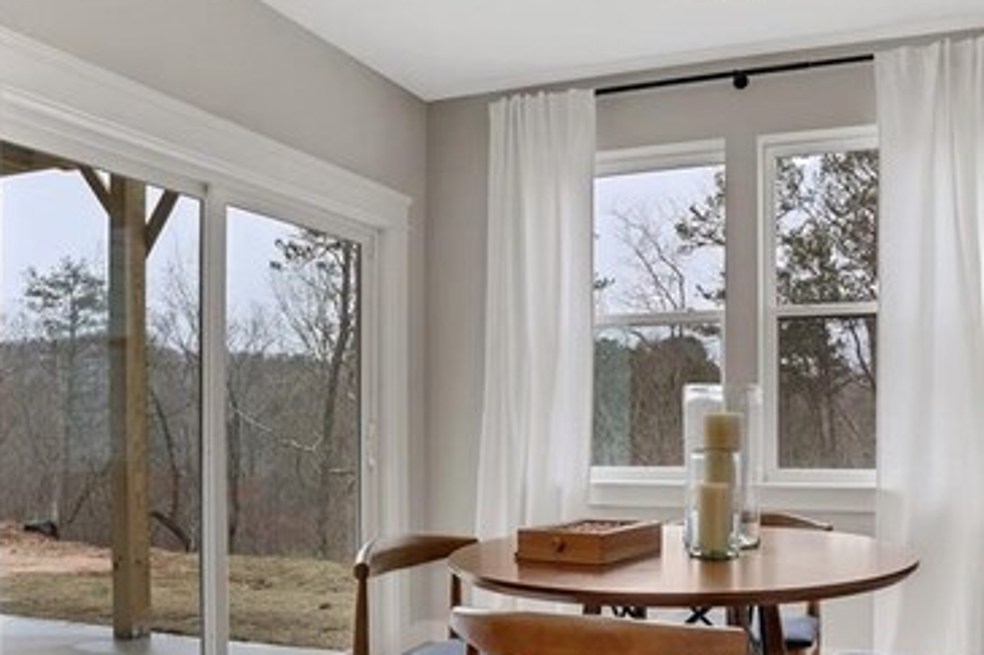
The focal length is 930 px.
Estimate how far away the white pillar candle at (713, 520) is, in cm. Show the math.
Edge pixels: (713, 483), (713, 558)
True span ≈ 16.7 cm
Span in the image = 558 - 483 = 75 px
Depth = focal length × true span / span in the image = 930 × 16.7 / 75 = 207.1 cm
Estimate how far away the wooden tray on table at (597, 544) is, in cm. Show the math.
Edge pixels: (515, 543), (661, 543)
True span ≈ 32.1 cm
Span in the image = 661 - 515 = 146 px
Depth = focal length × true span / span in the image = 930 × 32.1 / 146 = 204.5 cm
